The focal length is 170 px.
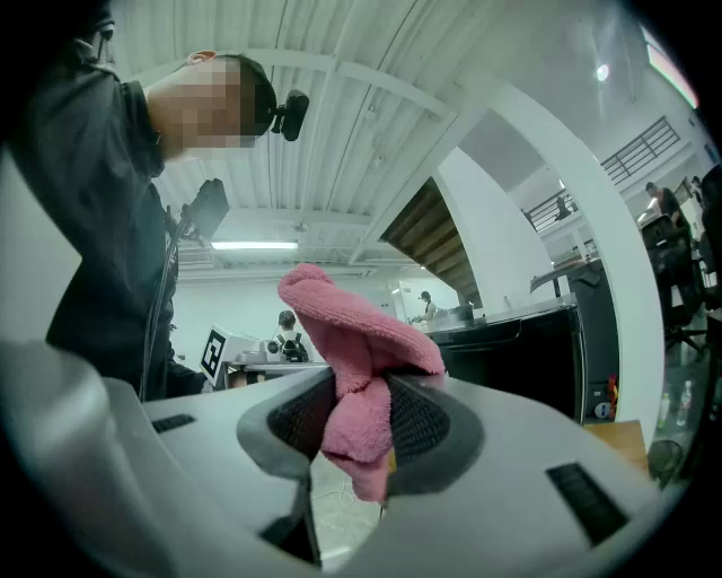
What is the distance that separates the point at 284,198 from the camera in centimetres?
189.9

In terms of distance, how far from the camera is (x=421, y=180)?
62.76 inches

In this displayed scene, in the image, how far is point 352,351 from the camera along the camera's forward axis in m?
0.096

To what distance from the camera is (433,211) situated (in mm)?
2117

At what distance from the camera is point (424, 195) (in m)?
1.910

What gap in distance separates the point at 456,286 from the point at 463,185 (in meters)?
2.008

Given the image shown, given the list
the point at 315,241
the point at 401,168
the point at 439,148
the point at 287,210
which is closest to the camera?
the point at 439,148

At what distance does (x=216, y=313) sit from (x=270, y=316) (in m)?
1.098

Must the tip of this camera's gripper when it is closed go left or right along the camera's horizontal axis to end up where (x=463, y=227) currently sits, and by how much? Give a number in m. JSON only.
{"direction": "right", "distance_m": 0.921}

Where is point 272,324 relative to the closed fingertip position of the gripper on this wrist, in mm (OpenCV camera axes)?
(-1657, 699, 2973)

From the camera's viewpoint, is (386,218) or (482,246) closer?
(482,246)

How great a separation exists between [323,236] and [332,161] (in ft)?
4.632

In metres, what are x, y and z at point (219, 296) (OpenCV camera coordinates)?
(-2.745, 0.204, 2.834)

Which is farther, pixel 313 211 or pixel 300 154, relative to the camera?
pixel 313 211

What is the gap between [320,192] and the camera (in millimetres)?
1928

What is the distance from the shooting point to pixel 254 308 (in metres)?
3.035

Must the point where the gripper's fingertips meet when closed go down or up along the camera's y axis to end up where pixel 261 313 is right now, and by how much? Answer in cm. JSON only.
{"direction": "down", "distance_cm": 48.1}

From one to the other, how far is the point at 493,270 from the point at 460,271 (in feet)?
5.613

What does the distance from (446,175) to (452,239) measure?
1.123 meters

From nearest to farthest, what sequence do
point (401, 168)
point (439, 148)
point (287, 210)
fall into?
point (439, 148) → point (401, 168) → point (287, 210)

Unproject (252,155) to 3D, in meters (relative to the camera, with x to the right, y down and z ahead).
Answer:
(-1.027, -1.274, 1.253)

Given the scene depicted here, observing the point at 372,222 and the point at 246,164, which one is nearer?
the point at 246,164

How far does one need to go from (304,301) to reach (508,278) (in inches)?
74.36

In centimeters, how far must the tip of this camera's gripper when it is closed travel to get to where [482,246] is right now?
162.3

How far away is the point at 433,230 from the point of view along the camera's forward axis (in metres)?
2.419

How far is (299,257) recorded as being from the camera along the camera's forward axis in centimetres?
342.5

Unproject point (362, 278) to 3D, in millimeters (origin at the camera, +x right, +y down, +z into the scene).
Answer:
(119, -190, 4099)
